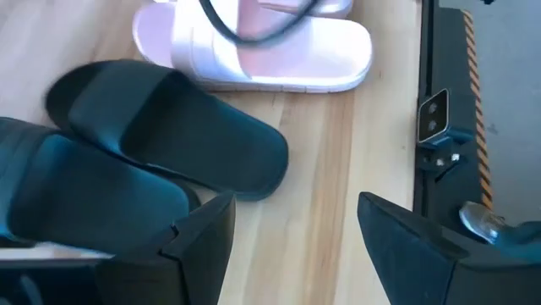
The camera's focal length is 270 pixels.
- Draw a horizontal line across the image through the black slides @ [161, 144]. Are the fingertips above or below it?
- In the image, the fingertips are below the black slides @ [161, 144].
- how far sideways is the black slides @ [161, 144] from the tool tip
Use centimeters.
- 11.6 centimeters to the left, more or less.
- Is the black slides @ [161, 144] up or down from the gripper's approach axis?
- Shift down.
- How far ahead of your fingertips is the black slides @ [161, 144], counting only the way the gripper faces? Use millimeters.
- 148 millimeters from the fingertips.
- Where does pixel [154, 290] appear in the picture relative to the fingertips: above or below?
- In the picture, pixel [154, 290] is below the fingertips.
